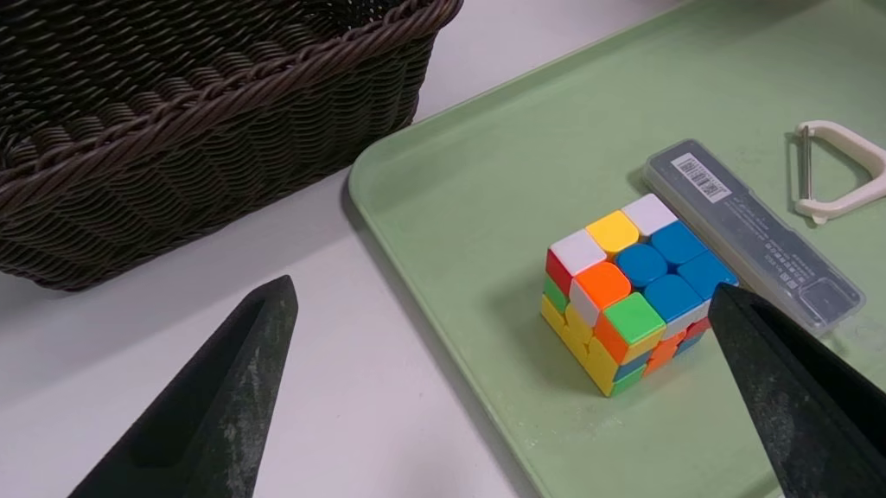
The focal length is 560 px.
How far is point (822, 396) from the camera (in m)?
0.09
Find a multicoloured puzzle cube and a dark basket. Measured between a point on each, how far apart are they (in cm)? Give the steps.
Multicoloured puzzle cube: pixel (634, 277), depth ≈ 22.1 cm
Dark basket: pixel (118, 83), depth ≈ 36.1 cm
Offset across the image ≈ 32.2 cm
Depth offset = 36.1 - 22.1 = 14.0 cm
Total distance = √(offset across the image² + depth offset²) = √(32.2² + 14.0²) = 35.1 cm
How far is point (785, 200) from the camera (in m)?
0.30
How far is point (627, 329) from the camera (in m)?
0.21
